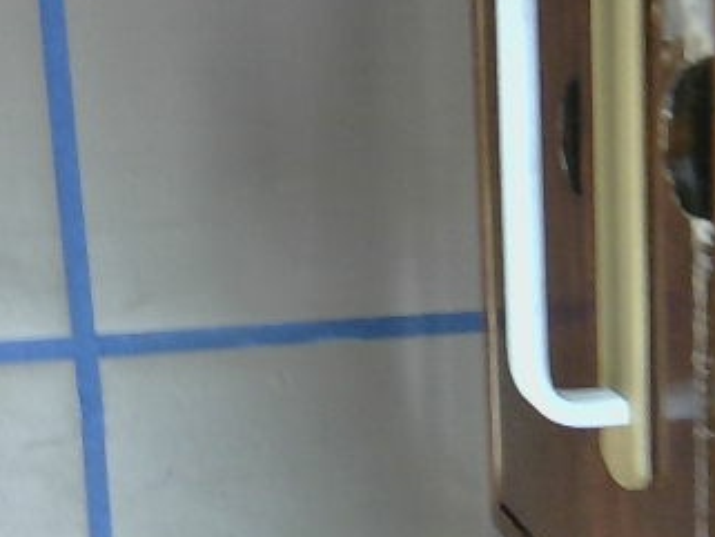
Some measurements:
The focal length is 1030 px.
**Question:** Let me know the depth of the slim white handle at (529, 134).
**Answer:** 11.8 inches.

**Question:** What's the range from the camera to point (324, 128)?
**Answer:** 15.4 inches.

**Question:** What's the z-distance of point (190, 145) from the camera?
**Answer:** 15.0 inches.

